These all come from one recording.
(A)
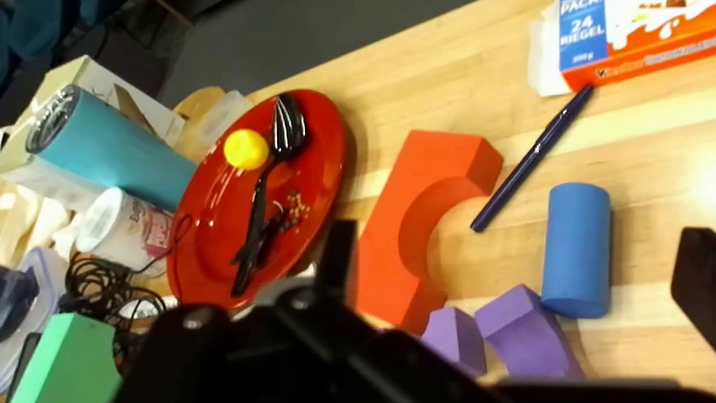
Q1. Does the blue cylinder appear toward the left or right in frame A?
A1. right

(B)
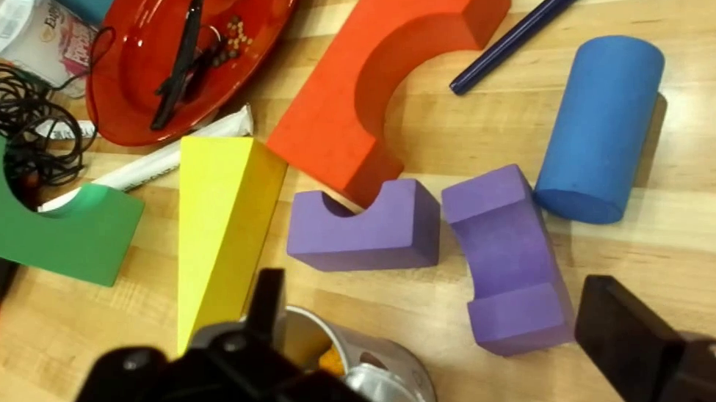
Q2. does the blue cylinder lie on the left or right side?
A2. right

